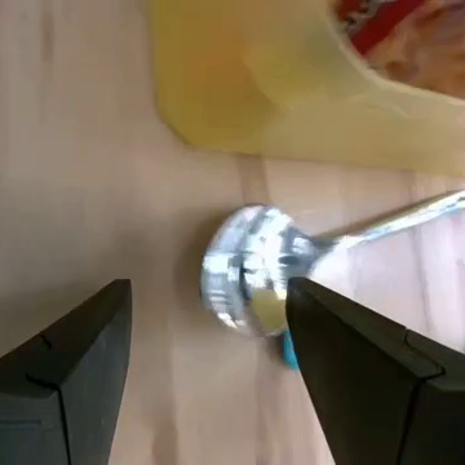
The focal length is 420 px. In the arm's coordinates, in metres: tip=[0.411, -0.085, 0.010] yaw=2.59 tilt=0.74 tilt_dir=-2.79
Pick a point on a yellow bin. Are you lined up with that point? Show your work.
Yellow bin: pixel (271, 91)
Spot straight below the gripper: (196, 302)
Offset right in the image ≈ -0.005 m (measured in the arm's xy plane; from this camera angle, the point appears right of the landing spot)
Offset up in the image ≈ 0.044 m
Image right, in the arm's axes = (cos(yaw), sin(yaw)) = (cos(2.59), sin(2.59)) = (-0.852, 0.524)
Image up, in the arm's axes = (-sin(yaw), cos(yaw)) = (-0.524, -0.852)
Move = offset right * image right + offset up * image up = -0.005 * (-0.852, 0.524) + 0.044 * (-0.524, -0.852) = (-0.019, -0.040) m
Goal = tip + move = (0.411, -0.085) + (-0.019, -0.040) = (0.392, -0.125) m
Distance to move = sqrt((-0.019)^2 + (-0.040)^2) = 0.044 m
Lined up (within 0.02 m)? 0.044 >= 0.02, so no
